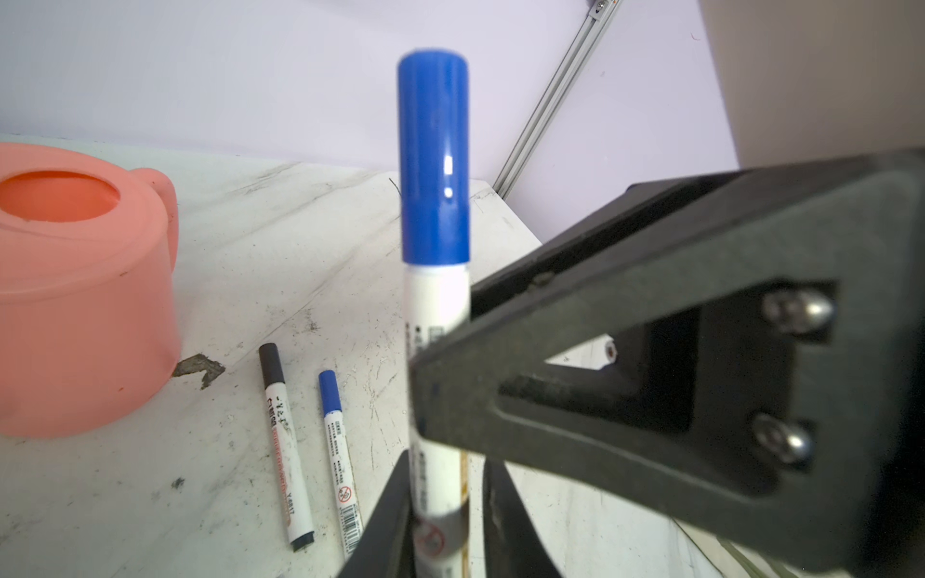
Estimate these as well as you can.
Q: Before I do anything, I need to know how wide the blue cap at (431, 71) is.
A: 0.5 in
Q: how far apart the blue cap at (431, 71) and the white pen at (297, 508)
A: 9.5 in
